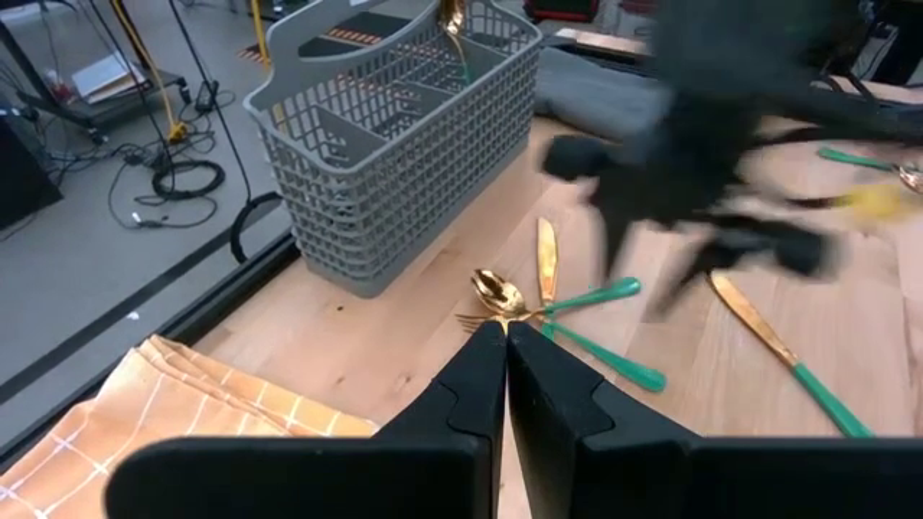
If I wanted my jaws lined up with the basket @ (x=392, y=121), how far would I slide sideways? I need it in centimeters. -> 8.9 centimeters to the left
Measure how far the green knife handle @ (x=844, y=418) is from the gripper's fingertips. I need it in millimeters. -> 337 millimeters
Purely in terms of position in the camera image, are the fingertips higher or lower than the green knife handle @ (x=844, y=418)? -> higher
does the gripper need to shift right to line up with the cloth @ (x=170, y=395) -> no
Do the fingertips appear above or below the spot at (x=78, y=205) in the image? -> below
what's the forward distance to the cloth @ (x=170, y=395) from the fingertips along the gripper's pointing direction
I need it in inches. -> 6.2 inches
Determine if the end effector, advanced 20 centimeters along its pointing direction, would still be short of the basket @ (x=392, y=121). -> yes
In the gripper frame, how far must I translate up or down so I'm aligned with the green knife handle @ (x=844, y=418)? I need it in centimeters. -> 15.3 centimeters down
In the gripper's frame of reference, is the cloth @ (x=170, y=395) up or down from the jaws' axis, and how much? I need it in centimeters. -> 12.8 centimeters down
